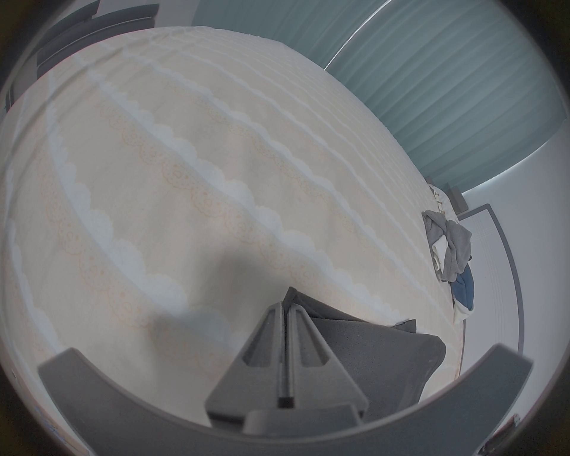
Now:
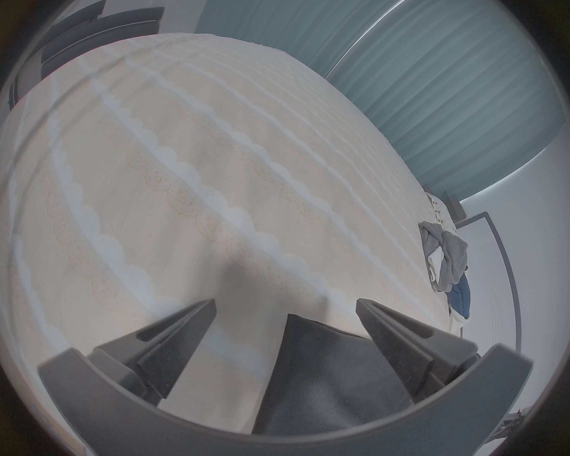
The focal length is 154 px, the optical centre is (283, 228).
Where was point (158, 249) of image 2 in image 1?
[150, 223]
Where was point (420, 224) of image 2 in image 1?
[424, 213]
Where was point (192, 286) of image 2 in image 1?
[186, 263]
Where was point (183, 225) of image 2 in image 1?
[178, 198]
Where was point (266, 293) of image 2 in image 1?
[267, 271]
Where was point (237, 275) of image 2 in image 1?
[235, 251]
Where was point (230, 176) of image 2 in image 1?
[228, 151]
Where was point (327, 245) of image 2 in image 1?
[332, 225]
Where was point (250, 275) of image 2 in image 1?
[250, 251]
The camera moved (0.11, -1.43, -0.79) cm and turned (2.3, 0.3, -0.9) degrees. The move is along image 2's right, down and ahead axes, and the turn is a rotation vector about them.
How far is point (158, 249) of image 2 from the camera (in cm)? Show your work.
Same point in image 1: (150, 223)
Lens distortion: too large to triangulate
Depth ≈ 7.8 cm
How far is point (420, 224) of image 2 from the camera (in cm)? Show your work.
Same point in image 1: (424, 213)
Lens distortion: too large to triangulate
Depth ≈ 39.6 cm
